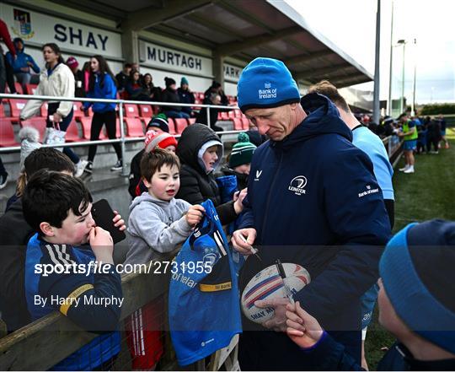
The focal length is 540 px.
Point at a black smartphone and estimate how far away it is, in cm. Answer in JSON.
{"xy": [106, 219], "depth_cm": 210.0}
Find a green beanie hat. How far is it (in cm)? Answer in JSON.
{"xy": [242, 151], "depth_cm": 318.3}
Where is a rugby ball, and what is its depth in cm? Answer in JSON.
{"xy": [271, 289], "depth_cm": 175.9}
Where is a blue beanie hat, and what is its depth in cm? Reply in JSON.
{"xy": [266, 85], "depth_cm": 175.4}
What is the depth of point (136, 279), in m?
1.895
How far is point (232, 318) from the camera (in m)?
1.925
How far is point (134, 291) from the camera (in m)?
1.882
